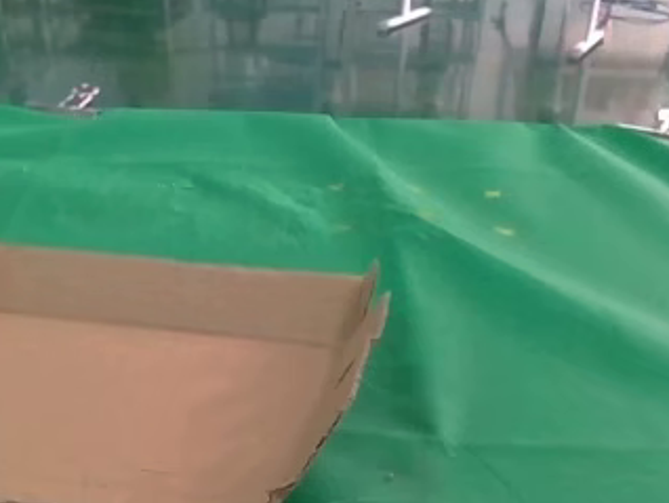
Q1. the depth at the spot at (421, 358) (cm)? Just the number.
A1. 41.1

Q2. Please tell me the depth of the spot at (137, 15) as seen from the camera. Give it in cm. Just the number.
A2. 397.0

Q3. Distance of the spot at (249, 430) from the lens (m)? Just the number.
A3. 0.320

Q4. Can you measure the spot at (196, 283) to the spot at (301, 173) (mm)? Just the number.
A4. 195

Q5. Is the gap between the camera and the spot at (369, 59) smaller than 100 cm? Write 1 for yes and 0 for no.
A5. 0

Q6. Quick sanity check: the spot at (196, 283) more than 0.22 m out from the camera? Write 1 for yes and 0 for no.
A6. 1

